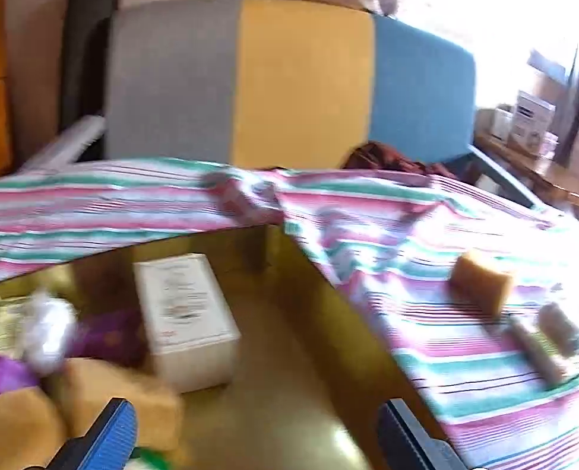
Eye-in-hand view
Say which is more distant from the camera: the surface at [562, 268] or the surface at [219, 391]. the surface at [562, 268]
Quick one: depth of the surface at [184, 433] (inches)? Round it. 8 inches
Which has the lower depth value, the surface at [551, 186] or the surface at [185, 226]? the surface at [185, 226]
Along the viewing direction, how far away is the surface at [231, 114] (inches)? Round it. 39 inches
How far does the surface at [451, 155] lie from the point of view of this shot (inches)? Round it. 43 inches
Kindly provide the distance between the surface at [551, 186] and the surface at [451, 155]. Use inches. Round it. 14 inches
